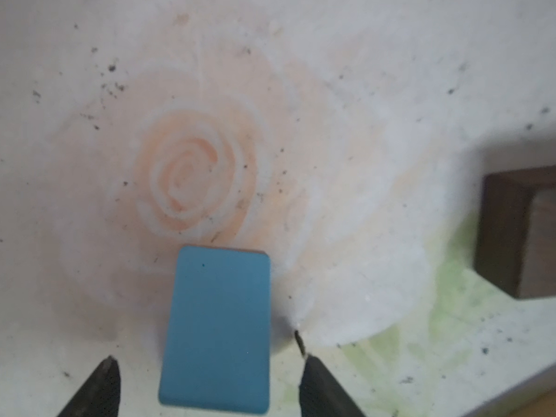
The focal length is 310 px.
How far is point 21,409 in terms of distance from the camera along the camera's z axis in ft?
0.33

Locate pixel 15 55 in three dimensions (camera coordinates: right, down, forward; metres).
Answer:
(-0.070, -0.038, 0.070)

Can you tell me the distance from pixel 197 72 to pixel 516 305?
0.12 m

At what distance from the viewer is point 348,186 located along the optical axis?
97 mm

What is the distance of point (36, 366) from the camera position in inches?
3.81

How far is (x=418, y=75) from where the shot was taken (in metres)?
0.09

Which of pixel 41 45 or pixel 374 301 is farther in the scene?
pixel 374 301

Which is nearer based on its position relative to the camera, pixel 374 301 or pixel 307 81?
pixel 307 81

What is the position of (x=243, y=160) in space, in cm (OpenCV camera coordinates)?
(-1.1, -1.3, 8.9)

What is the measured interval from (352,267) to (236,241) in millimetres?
37

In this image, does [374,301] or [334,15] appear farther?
[374,301]

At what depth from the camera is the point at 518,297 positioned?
0.10 meters

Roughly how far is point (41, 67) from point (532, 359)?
0.17m

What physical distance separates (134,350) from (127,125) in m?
0.07

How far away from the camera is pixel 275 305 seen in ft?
0.34

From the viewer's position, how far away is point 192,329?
8.3cm

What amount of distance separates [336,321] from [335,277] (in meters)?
0.01

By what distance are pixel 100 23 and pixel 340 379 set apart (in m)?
0.13

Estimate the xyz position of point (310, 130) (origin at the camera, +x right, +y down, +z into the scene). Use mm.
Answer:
(8, -20, 90)

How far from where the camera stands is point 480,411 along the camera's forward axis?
0.13m

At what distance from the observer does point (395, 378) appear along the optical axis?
0.12 metres
